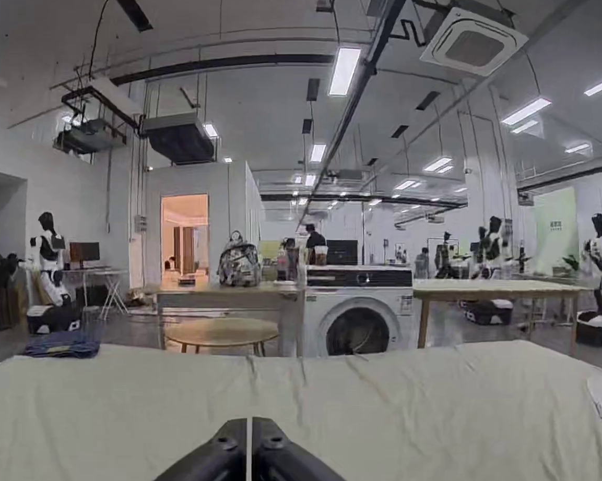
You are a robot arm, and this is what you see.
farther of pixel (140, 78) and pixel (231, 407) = pixel (140, 78)
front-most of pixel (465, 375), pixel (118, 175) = pixel (465, 375)
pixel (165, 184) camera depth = 632 cm
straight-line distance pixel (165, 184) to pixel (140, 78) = 302 cm
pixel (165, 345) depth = 164 cm
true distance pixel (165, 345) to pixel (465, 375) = 164 cm
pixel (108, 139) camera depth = 488 cm
